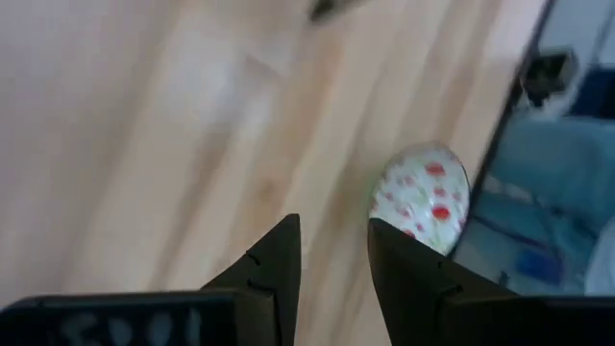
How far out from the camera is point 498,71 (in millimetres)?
398

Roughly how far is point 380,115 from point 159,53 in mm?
216

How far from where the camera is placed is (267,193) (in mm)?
297

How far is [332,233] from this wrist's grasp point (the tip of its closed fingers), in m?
0.233

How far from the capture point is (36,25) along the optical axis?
0.205m

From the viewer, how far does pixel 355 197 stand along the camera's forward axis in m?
0.341

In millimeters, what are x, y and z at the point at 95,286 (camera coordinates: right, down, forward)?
(-173, 89, 248)

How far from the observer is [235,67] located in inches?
10.38

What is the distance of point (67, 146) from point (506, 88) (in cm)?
48.6

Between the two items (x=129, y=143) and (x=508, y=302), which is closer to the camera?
(x=508, y=302)

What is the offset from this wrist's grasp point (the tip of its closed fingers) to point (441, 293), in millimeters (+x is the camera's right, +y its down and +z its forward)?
(15, 4, -49)

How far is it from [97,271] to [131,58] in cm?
17.0

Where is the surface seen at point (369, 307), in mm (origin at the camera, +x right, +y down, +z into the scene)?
(74, 163, 387)

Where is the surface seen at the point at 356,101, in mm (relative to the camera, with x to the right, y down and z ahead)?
(47, -77, 318)

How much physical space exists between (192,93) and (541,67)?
0.418 m

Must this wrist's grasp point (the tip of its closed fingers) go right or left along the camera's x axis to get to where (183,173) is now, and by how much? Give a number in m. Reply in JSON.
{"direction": "left", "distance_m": 0.117}

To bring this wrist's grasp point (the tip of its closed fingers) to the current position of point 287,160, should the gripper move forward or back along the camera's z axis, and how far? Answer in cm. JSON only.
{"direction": "forward", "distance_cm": 19.0}

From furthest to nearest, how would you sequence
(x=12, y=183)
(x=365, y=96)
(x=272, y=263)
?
(x=365, y=96) → (x=12, y=183) → (x=272, y=263)

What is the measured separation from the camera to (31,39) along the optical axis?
205 millimetres

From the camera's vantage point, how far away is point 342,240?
346 mm

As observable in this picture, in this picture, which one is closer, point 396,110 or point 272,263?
point 272,263

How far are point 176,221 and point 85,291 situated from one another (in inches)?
3.41

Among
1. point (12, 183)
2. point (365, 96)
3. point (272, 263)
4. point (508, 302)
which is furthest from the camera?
point (365, 96)

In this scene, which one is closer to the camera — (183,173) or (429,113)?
(183,173)

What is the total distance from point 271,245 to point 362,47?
10.99 inches

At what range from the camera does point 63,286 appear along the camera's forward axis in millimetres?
239

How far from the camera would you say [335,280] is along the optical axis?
354 mm
